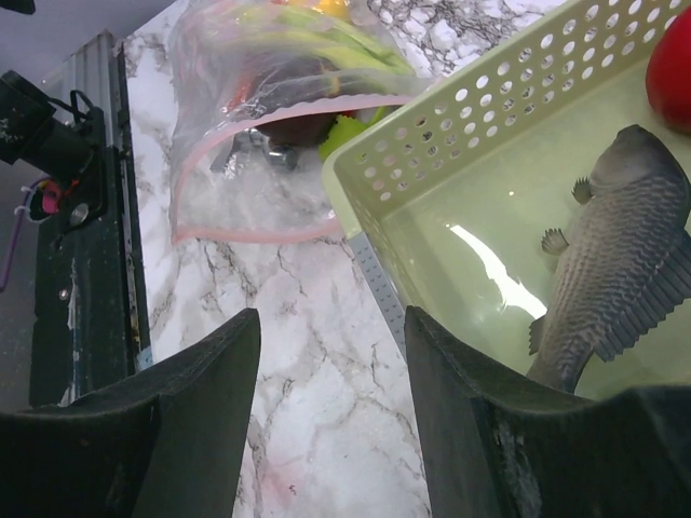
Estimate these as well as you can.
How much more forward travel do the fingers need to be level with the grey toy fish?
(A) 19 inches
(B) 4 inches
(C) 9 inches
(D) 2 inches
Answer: (D) 2 inches
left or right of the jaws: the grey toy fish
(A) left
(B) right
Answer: (B) right
